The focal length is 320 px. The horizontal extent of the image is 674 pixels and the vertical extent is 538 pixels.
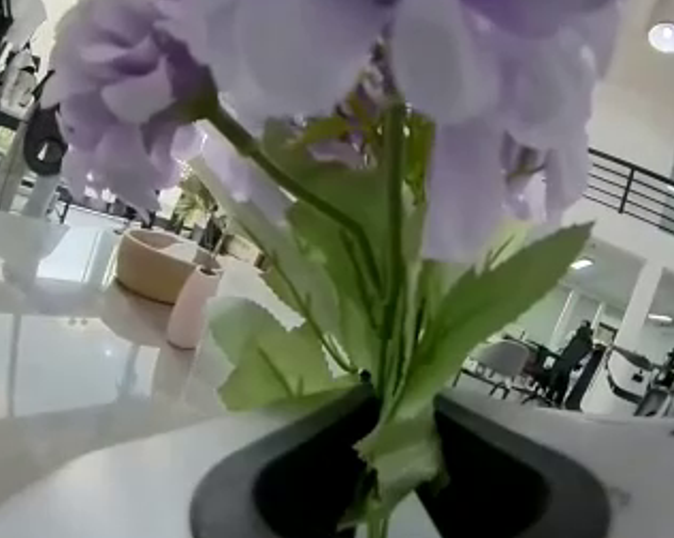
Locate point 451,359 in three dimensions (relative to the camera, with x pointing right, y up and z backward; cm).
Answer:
(3.4, -2.8, -9.2)

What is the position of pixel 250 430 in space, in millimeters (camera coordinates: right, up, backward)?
(-24, -44, -85)

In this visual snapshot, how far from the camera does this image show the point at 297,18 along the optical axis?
5.2 cm

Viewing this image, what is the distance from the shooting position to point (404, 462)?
8.9cm

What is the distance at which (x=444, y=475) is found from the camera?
0.086m

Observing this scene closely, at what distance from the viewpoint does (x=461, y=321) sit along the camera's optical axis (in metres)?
0.090

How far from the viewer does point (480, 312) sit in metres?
0.088

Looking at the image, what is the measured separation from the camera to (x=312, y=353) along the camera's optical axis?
114 mm

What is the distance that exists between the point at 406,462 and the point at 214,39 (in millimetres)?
119

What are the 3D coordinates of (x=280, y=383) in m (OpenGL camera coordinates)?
(-0.021, -0.042, -0.118)

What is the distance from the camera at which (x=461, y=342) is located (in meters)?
0.091

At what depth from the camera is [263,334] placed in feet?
0.383

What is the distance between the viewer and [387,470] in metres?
0.089
